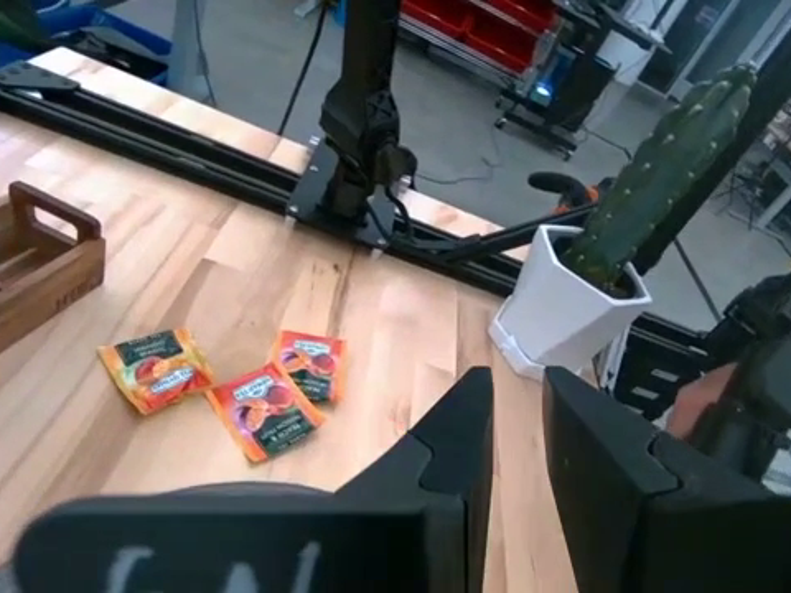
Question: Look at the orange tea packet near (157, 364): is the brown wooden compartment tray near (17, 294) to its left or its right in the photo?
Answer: Left

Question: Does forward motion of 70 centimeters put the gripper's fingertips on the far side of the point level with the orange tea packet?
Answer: Yes

